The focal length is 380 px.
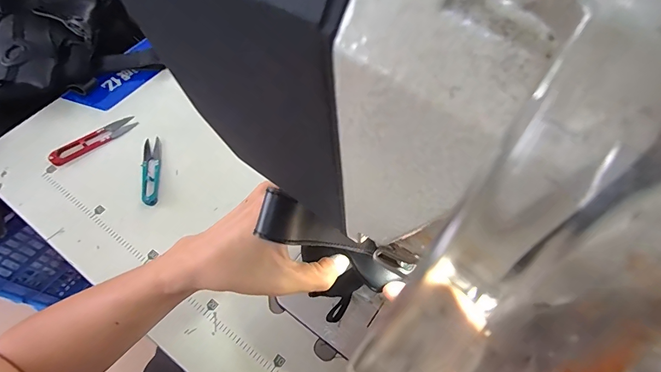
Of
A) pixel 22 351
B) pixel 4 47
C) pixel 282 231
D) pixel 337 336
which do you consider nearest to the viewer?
pixel 282 231

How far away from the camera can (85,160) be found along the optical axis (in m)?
0.524

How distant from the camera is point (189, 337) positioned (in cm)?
41.9

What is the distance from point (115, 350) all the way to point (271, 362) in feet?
0.509

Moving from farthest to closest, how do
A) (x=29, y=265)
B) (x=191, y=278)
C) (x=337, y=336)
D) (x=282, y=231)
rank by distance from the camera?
(x=29, y=265) > (x=337, y=336) > (x=191, y=278) > (x=282, y=231)

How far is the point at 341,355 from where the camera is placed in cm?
41.4

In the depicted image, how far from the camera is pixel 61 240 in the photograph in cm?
46.8

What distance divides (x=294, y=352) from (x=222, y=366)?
0.258ft

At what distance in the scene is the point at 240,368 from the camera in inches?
16.10

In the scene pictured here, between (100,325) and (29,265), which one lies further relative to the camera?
(29,265)

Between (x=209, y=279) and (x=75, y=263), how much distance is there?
286 millimetres

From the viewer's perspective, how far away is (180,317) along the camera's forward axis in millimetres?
426

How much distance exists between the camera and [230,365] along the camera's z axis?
16.17 inches

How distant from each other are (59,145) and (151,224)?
181 millimetres

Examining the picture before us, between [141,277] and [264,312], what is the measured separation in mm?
171

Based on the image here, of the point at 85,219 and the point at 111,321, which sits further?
the point at 85,219

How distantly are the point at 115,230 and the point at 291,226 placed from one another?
37.3 cm

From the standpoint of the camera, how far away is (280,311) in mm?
434

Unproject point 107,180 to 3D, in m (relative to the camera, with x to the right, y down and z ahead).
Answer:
(-0.294, -0.007, 0.504)

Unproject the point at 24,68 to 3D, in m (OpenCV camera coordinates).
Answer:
(-0.443, -0.171, 0.553)

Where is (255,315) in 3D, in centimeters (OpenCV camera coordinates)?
(-8.6, 14.7, 43.1)

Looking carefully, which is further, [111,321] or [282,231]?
[111,321]

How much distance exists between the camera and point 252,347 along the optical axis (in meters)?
0.418
